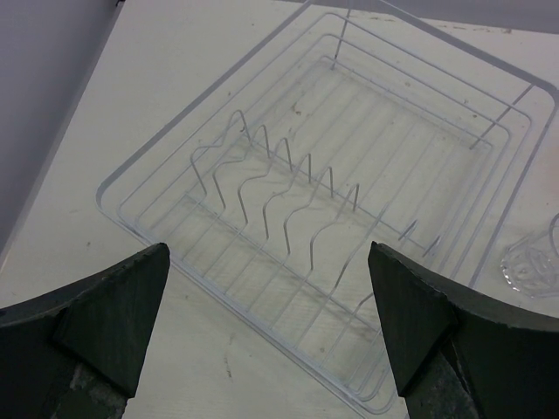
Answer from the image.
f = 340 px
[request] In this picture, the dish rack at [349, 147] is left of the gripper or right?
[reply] right
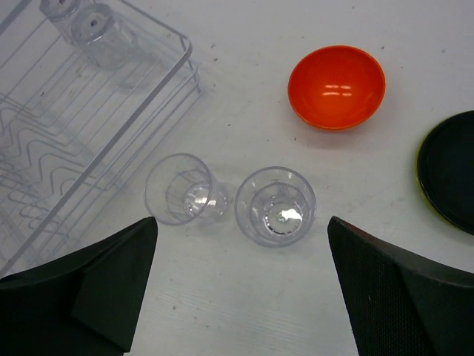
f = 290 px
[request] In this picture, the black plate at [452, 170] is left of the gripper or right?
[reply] right
